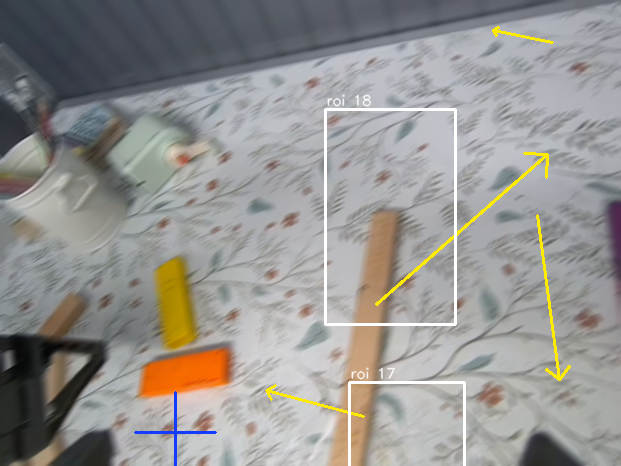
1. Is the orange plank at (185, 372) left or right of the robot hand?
left
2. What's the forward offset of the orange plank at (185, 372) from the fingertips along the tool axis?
22.7 cm
